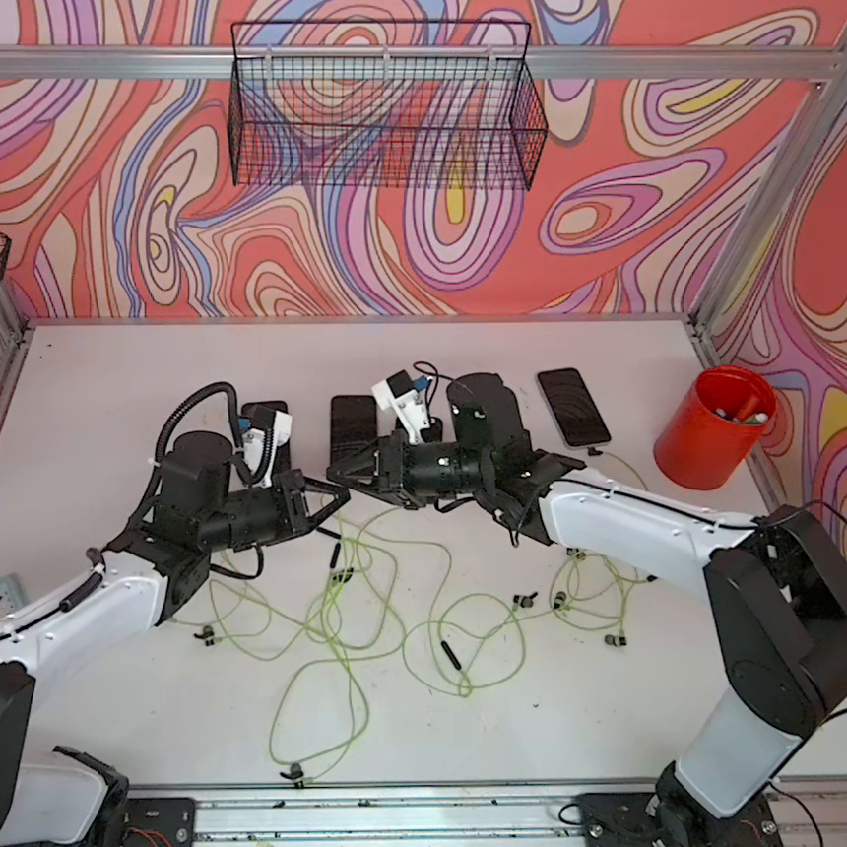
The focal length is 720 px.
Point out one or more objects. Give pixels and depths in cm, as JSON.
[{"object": "green earphone cable", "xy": [438, 619], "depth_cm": 89.9}, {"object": "green earphone cable", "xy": [311, 774], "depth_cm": 79.5}, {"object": "red cylindrical cup", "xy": [725, 412], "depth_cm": 101.3}]
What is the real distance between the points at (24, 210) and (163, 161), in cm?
23.7
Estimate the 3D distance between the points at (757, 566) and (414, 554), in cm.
51.4
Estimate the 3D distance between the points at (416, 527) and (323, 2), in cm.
68.5
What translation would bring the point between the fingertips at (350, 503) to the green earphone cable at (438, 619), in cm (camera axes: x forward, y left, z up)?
8.5, -11.3, -15.8
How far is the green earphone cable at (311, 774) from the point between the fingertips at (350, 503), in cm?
29.9
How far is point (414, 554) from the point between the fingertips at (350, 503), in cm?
19.1
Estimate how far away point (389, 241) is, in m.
1.158
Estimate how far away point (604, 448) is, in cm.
106.4
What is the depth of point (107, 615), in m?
0.553
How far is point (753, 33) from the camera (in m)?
0.908
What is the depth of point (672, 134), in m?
1.014
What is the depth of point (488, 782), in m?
0.802
